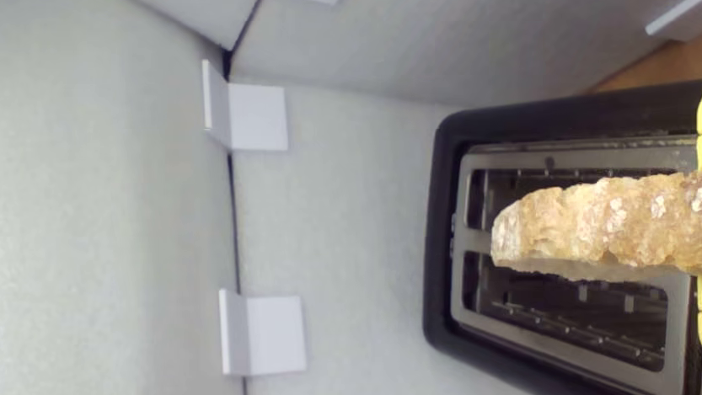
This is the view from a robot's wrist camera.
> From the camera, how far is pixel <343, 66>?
69.3 centimeters
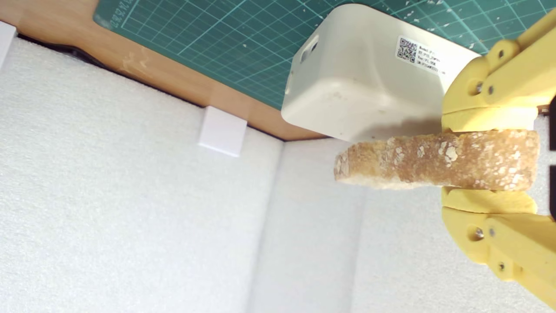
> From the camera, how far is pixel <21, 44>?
40.1 centimeters
